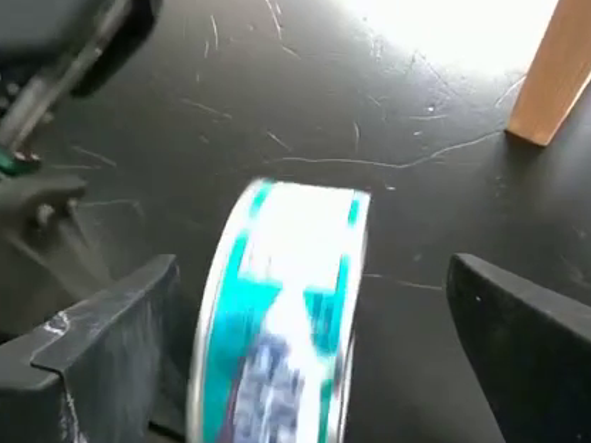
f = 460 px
1. Along the gripper frame's vertical axis, how far is the shelf leg from where the gripper points in inches?
1.9 inches up
2. am i left of the shelf leg
Yes or no?
yes
3. Is the shelf leg beyond where the jaws end up after a 2 inches advance along their pointing direction? Yes or no?
yes
